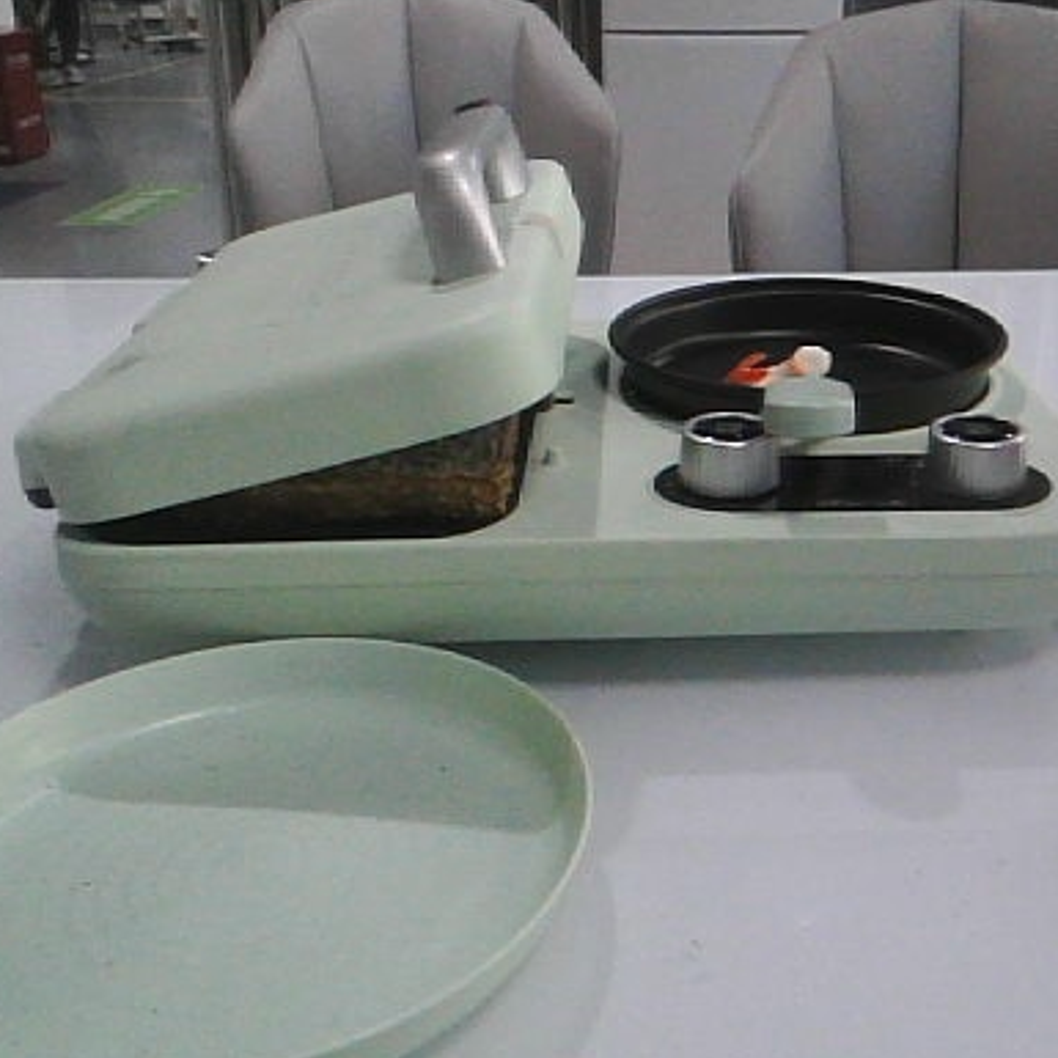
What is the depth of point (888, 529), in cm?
43.0
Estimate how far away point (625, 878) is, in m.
0.369
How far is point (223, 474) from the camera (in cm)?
40.6
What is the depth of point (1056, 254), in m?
1.380
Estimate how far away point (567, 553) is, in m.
0.425
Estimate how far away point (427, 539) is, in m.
0.424
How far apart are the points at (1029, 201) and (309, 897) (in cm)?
121.8
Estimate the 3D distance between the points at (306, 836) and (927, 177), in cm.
118.8
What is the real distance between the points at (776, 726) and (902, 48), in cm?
115.8
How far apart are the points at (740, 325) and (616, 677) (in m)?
0.231
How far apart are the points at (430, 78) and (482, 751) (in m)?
1.569
